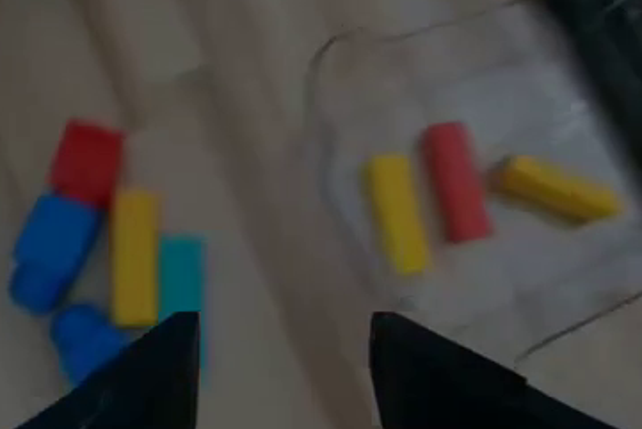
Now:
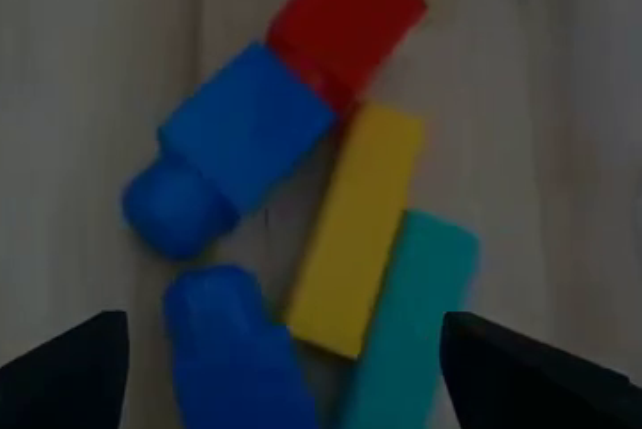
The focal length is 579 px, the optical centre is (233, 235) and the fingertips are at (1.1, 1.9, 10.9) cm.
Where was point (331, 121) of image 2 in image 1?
[97, 218]
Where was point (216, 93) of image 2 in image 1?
[36, 226]
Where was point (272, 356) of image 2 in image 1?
[108, 339]
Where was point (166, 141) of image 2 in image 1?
[19, 258]
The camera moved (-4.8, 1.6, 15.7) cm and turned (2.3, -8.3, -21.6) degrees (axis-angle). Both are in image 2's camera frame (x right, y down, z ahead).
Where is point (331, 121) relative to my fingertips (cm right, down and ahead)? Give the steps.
In image 1: (97, 218)
Lens distortion: small
Without the rotation = (97, 218) rotated by (-2.3, 8.3, 21.6) degrees = (192, 209)
Disparity in x = 192 - 331 = -139 px
Pixels from centre = 192 - 233 = -41 px
Depth = (focal length · move right - pixels from centre · move ahead) / disparity = (579 · (-4.8) - (-41) · 15.7) / (-139) = (-2779.2 - (-643.7)) / (-139) = -2135.5 / (-139) = 15.4 cm
Right of the camera = (x - centre x) · depth / focal length = (331 - 233) · 15.4 / 579 = 2.6 cm
Down from the camera = (y - centre y) · depth / focal length = (121 - 235) · 15.4 / 579 = -3.0 cm
From the fingertips = (right, down, depth) - fingertips = (2.6, -3.0, 15.4) - (1.1, 1.9, 10.9) = (1.5, -4.9, 4.5) cm
If I closed now, would that point be between the fingertips? no
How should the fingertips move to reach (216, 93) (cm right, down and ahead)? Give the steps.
In image 1: (36, 226)
Lens distortion: small
Without the rotation = (36, 226) rotated by (-2.3, 8.3, 21.6) degrees = (136, 195)
Disparity in y = 195 - 93 = 102 px
Pixels from centre = 195 - 235 = -40 px
Depth = (focal length · move down - pixels from centre · move ahead) / disparity = (579 · 1.6 - (-40) · 15.7) / 102 = (926.4 - (-628)) / 102 = 1554.4 / 102 = 15.2 cm
Right of the camera = (x - centre x) · depth / focal length = (216 - 233) · 15.2 / 579 = -0.4 cm
Down from the camera = (y - centre y) · depth / focal length = (93 - 235) · 15.2 / 579 = -3.7 cm
From the fingertips = (right, down, depth) - fingertips = (-0.4, -3.7, 15.2) - (1.1, 1.9, 10.9) = (-1.5, -5.6, 4.3) cm
If I closed now, would that point be between the fingertips? no
